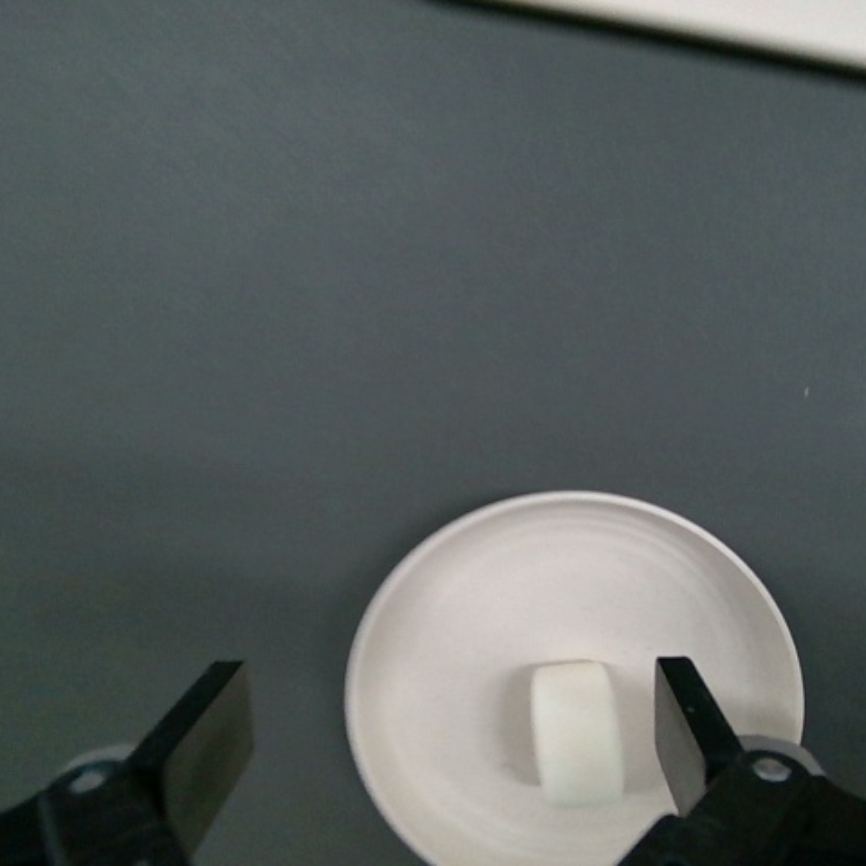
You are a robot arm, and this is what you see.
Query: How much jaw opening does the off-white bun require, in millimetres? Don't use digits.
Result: thirty-nine millimetres
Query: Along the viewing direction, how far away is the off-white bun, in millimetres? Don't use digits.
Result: three hundred seven millimetres
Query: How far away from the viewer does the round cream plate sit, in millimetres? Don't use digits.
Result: three hundred ten millimetres
